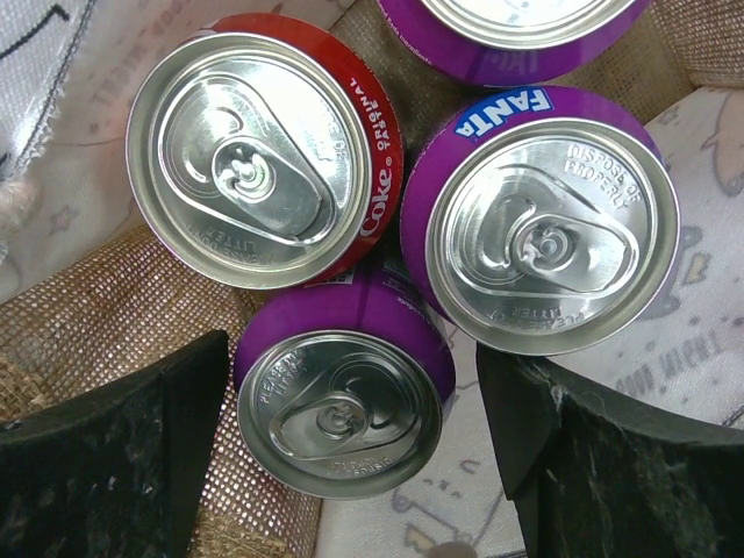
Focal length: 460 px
Distance from the fingertips to the purple Fanta can at 546,233: 0.073 meters.
The side offset from the fingertips to the red Coke can at 262,145 works out to 0.017 meters to the left.
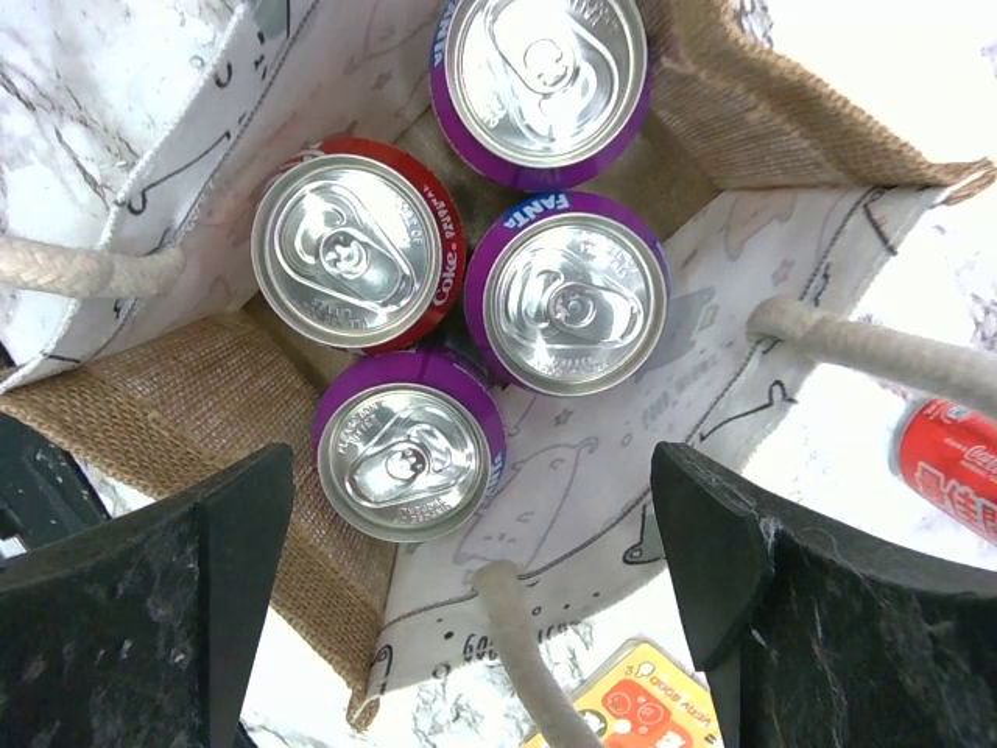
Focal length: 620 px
Distance from the fingertips to the canvas bag at 203,405: 0.095 meters.
The side offset from the fingertips to the can tops at 546,64 works out to 0.020 meters to the right.
